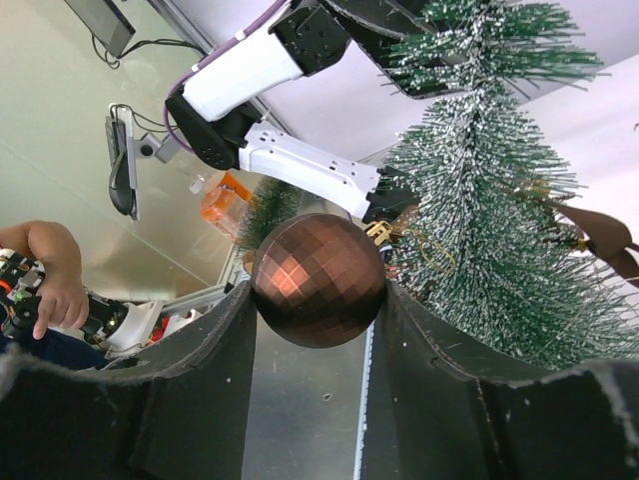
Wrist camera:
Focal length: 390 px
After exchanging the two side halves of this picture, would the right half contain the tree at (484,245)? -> No
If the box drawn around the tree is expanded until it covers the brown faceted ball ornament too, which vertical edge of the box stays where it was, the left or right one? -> Right
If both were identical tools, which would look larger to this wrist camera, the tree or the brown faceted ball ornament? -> The brown faceted ball ornament
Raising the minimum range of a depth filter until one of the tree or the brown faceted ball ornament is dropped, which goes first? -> The brown faceted ball ornament
